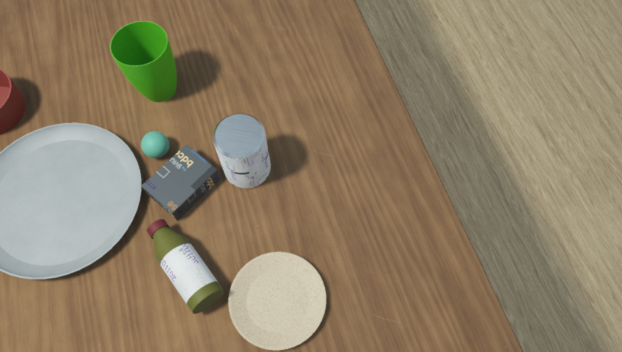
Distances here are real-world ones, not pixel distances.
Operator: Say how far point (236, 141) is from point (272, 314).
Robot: 9.8 in
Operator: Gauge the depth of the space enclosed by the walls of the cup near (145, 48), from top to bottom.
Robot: 4.6 in
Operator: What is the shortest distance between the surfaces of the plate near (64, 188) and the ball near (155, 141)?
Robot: 0.6 in
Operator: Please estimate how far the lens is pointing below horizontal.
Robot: 65 deg
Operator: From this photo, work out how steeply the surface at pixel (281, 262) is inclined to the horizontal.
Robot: 23 deg
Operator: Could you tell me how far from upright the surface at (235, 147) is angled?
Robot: 90 deg
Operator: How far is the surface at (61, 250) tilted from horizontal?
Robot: 0 deg
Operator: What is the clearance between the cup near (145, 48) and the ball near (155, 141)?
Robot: 2.6 in
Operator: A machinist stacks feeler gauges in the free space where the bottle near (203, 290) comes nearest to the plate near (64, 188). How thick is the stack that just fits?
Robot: 1.3 in
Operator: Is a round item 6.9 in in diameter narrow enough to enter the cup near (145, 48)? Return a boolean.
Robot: false
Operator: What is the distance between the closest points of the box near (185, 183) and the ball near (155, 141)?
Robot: 0.9 in
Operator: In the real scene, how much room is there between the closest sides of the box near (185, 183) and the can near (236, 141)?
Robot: 0.3 in
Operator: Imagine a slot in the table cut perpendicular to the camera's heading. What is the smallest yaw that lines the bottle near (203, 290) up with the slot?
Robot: 52 deg
